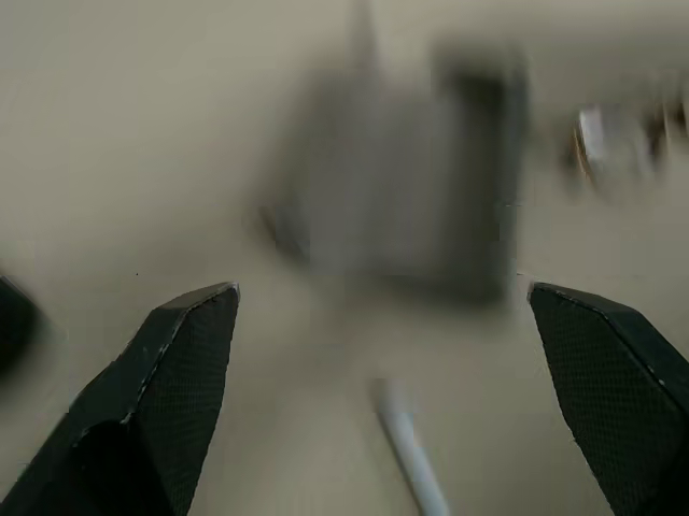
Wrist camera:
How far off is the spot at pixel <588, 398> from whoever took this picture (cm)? ~7.8 centimetres.
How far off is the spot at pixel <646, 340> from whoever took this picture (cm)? ~6.7 centimetres.
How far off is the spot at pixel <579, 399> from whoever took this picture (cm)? ~8.1 centimetres.
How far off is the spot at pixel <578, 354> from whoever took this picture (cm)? ~8.2 centimetres.
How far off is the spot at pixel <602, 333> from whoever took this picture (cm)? ~7.4 centimetres.
